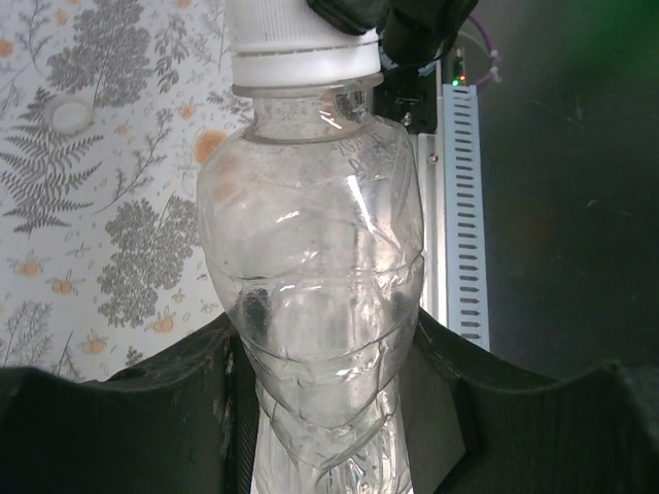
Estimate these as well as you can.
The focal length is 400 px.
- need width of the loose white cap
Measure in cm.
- 4.8cm
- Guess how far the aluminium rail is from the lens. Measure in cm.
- 40.6cm
